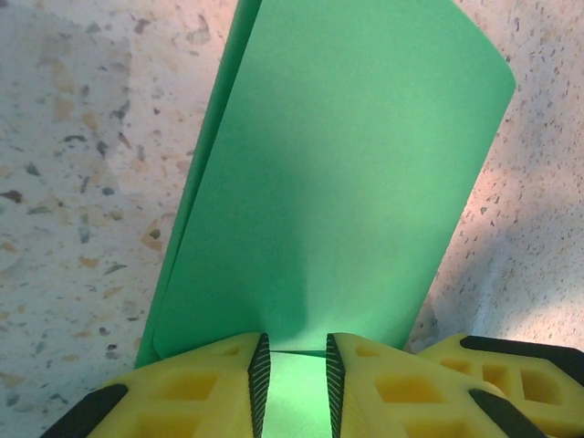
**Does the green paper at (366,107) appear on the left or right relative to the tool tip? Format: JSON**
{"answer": "right"}

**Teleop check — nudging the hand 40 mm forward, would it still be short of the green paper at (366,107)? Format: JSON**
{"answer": false}

